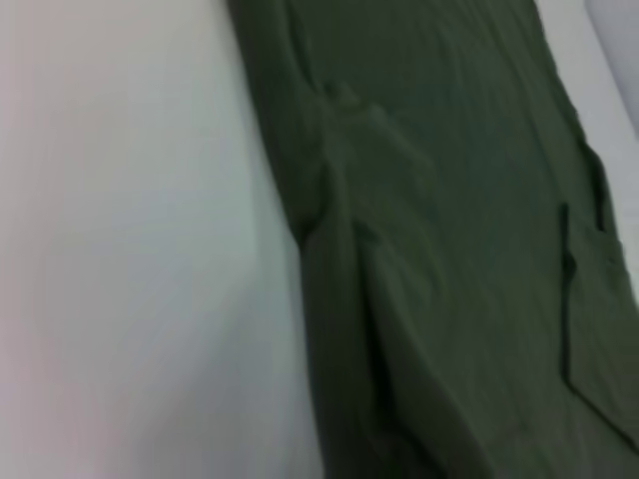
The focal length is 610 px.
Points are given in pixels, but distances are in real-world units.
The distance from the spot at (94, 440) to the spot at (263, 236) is 98 millimetres.
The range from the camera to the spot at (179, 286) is 194 millimetres.
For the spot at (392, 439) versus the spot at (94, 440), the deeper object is the spot at (392, 439).
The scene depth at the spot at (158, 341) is 182 millimetres.
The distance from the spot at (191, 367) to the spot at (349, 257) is 77 millimetres.
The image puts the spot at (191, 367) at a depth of 186 millimetres.
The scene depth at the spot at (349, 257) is 233 millimetres.
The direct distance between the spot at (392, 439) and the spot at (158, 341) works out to 100 millimetres.
